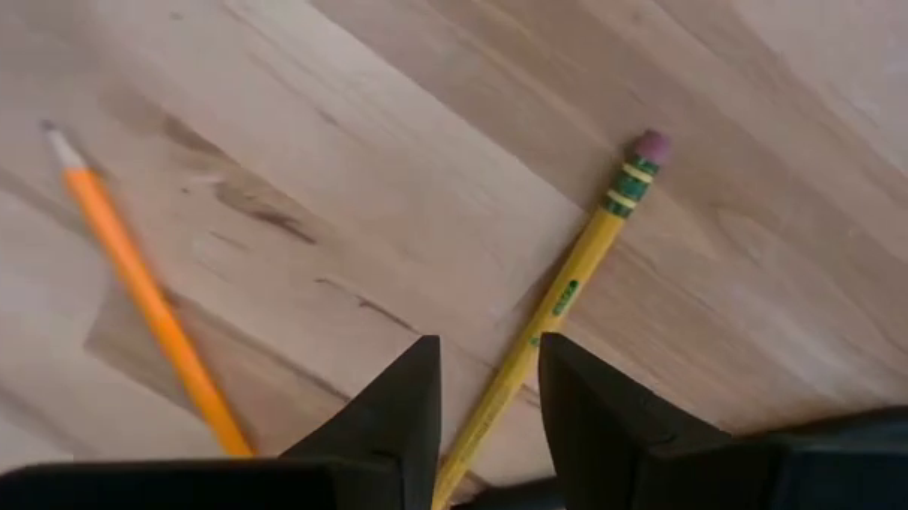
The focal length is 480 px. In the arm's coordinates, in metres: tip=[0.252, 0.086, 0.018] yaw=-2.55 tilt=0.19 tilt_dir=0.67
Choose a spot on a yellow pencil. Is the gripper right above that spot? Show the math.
Yellow pencil: at (567, 284)
Going straight down, the gripper lands at: (499, 301)
Offset right in the picture ≈ 0.017 m
Offset up in the picture ≈ 0.008 m
Picture right, in the arm's axes = (cos(yaw), sin(yaw)) = (cos(-2.55), sin(-2.55)) = (-0.830, -0.558)
Picture up, in the arm's axes = (-sin(yaw), cos(yaw)) = (0.558, -0.830)
Move = offset right · picture right + offset up · picture up = 0.017 · (-0.830, -0.558) + 0.008 · (0.558, -0.830) = (-0.010, -0.016) m
Target = tip + move = (0.252, 0.086) + (-0.010, -0.016) = (0.242, 0.070) m
Distance to move = √((-0.010)² + (-0.016)²) = 0.019 m
Lined up (within 0.02 m)? 0.019 < 0.02, so yes
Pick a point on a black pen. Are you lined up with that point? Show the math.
Black pen: at (500, 507)
Going straight down, the gripper lands at: (499, 301)
Offset right in the picture ≈ 0.003 m
Offset up in the picture ≈ -0.071 m
Picture right, in the arm's axes = (cos(yaw), sin(yaw)) = (cos(-2.55), sin(-2.55)) = (-0.830, -0.558)
Picture up, in the arm's axes = (-sin(yaw), cos(yaw)) = (0.558, -0.830)
Move = offset right · picture right + offset up · picture up = 0.003 · (-0.830, -0.558) + (-0.071) · (0.558, -0.830) = (-0.042, 0.057) m
Target = tip + move = (0.252, 0.086) + (-0.042, 0.057) = (0.210, 0.143) m
Distance to move = √((-0.042)² + 0.057²) = 0.071 m
Lined up (within 0.02 m)? 0.071 ≥ 0.02, so no
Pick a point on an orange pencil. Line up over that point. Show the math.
Orange pencil: at (150, 299)
Going straight down, the gripper lands at: (499, 301)
Offset right in the picture ≈ -0.104 m
Offset up in the picture ≈ -0.005 m
Picture right, in the arm's axes = (cos(yaw), sin(yaw)) = (cos(-2.55), sin(-2.55)) = (-0.830, -0.558)
Picture up, in the arm's axes = (-sin(yaw), cos(yaw)) = (0.558, -0.830)
Move = offset right · picture right + offset up · picture up = -0.104 · (-0.830, -0.558) + (-0.005) · (0.558, -0.830) = (0.084, 0.062) m
Target = tip + move = (0.252, 0.086) + (0.084, 0.062) = (0.336, 0.148) m
Distance to move = √(0.084² + 0.062²) = 0.104 m
Already lined up (within 0.02 m)? 0.104 ≥ 0.02, so no
